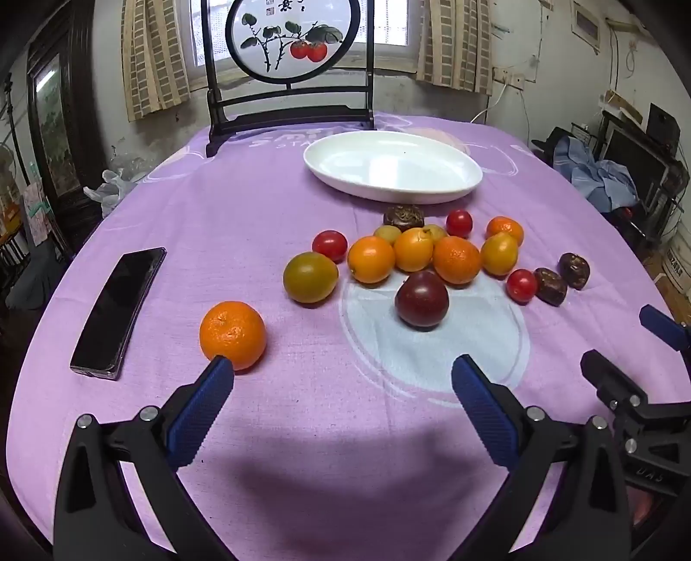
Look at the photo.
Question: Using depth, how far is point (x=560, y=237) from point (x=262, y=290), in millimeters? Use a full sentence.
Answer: The distance of point (x=560, y=237) from point (x=262, y=290) is about 370 millimeters.

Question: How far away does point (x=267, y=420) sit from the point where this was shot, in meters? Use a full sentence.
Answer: Measured from the camera, point (x=267, y=420) is 0.142 meters away.

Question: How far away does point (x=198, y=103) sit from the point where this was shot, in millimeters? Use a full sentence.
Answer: The z-distance from the camera to point (x=198, y=103) is 879 millimeters.

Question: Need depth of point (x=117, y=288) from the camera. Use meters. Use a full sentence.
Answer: The distance between the lens and point (x=117, y=288) is 0.205 meters.

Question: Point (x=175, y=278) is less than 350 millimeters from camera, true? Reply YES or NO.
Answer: YES

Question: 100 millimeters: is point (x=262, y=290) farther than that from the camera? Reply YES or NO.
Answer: YES

